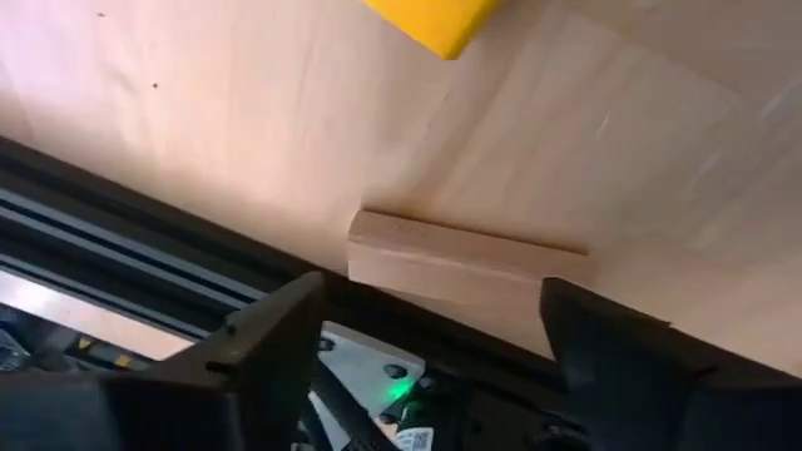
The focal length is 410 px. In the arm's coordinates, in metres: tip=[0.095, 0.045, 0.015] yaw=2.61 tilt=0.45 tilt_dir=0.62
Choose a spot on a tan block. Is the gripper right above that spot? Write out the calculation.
Tan block: at (464, 262)
Spot straight below the gripper: (454, 221)
Gap right in the image ≈ 0.004 m
Gap up in the image ≈ -0.009 m
Image right, in the arm's axes = (cos(yaw), sin(yaw)) = (cos(2.61), sin(2.61)) = (-0.862, 0.507)
Image up, in the arm's axes = (-sin(yaw), cos(yaw)) = (-0.507, -0.862)
Move = gap right · image right + gap up · image up = 0.004 · (-0.862, 0.507) + (-0.009) · (-0.507, -0.862) = (0.001, 0.010) m
Target = tip + move = (0.095, 0.045) + (0.001, 0.010) = (0.096, 0.055) m
Length of the move = √(0.001² + 0.010²) = 0.010 m
Lined up (within 0.02 m)? 0.010 < 0.02, so yes
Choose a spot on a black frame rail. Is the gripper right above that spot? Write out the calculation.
Black frame rail: at (113, 214)
Spot straight below the gripper: (454, 221)
Gap right in the image ≈ -0.131 m
Gap up in the image ≈ -0.014 m
Image right, in the arm's axes = (cos(yaw), sin(yaw)) = (cos(2.61), sin(2.61)) = (-0.862, 0.507)
Image up, in the arm's axes = (-sin(yaw), cos(yaw)) = (-0.507, -0.862)
Move = gap right · image right + gap up · image up = -0.131 · (-0.862, 0.507) + (-0.014) · (-0.507, -0.862) = (0.120, -0.054) m
Target = tip + move = (0.095, 0.045) + (0.120, -0.054) = (0.215, -0.009) m
Length of the move = √(0.120² + (-0.054)²) = 0.132 m
Lined up (within 0.02 m)? 0.132 ≥ 0.02, so no
